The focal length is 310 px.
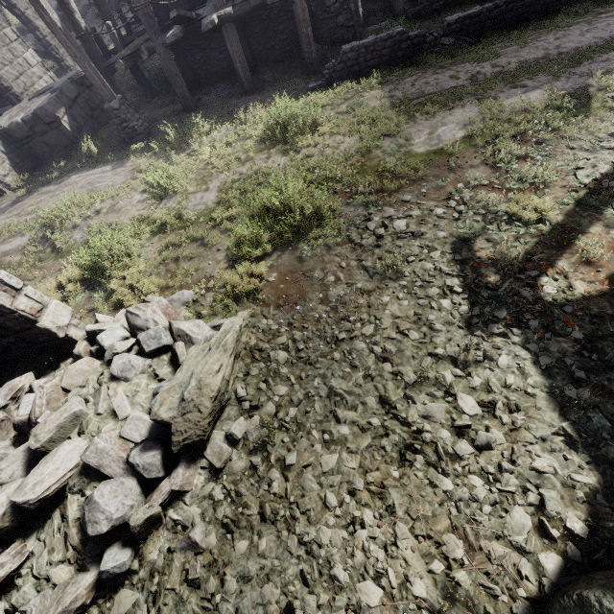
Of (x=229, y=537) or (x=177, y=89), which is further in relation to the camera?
(x=177, y=89)

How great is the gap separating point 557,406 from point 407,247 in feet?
9.87

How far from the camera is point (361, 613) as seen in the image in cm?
296

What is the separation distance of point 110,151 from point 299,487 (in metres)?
12.0

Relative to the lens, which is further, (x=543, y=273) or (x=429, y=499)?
(x=543, y=273)

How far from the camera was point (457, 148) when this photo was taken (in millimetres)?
6312

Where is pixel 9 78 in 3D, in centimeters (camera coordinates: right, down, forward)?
(-1161, -892, 1197)

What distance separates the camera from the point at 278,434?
4.03 meters

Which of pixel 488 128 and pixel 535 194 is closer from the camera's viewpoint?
pixel 535 194

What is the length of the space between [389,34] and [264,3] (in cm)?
385

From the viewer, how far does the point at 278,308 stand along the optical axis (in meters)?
5.16

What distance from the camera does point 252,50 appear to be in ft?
38.7

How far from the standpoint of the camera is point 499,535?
301 cm

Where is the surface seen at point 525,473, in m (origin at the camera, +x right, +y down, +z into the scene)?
(2.29, 1.74, 3.22)

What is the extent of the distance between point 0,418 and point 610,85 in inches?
487

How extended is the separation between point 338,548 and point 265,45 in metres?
15.2

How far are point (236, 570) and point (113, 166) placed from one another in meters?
11.0

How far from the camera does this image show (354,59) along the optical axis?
9258mm

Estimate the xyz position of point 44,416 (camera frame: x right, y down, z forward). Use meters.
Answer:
(-3.64, 1.52, 4.26)

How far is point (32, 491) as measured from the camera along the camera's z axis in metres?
3.63

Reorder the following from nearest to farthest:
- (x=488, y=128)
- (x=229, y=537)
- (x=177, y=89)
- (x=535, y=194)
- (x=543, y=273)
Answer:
(x=229, y=537), (x=543, y=273), (x=535, y=194), (x=488, y=128), (x=177, y=89)

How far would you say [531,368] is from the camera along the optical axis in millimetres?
3738

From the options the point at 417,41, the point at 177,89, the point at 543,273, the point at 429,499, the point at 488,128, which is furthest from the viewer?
the point at 177,89
